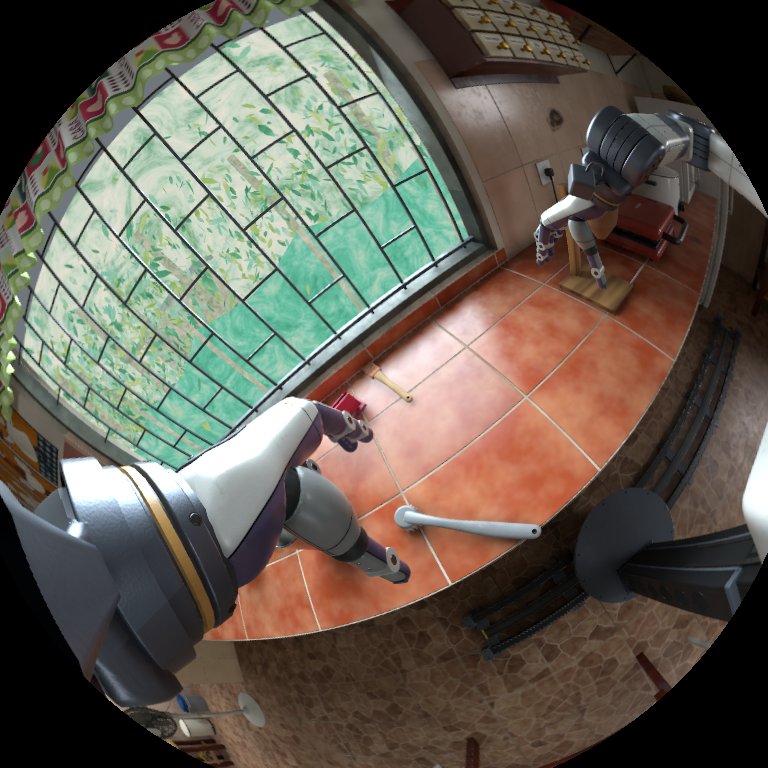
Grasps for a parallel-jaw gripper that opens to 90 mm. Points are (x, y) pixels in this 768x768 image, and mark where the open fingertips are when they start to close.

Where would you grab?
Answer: [[465, 539], [468, 515]]

